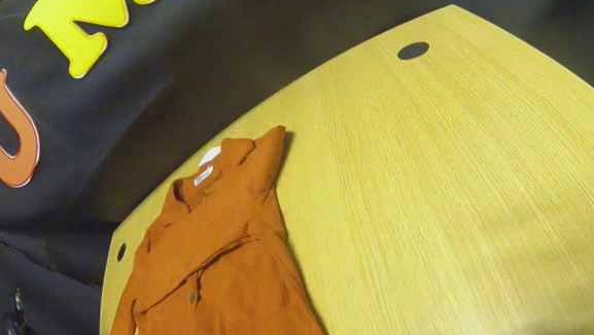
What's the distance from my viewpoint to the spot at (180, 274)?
about 47.2 cm

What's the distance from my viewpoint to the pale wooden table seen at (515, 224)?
about 21.5 cm

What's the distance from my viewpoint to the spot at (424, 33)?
about 50.9 cm

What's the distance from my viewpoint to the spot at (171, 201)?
about 66.3 cm

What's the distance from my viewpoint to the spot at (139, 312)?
about 53.1 cm

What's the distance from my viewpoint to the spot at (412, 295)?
about 23.7 cm

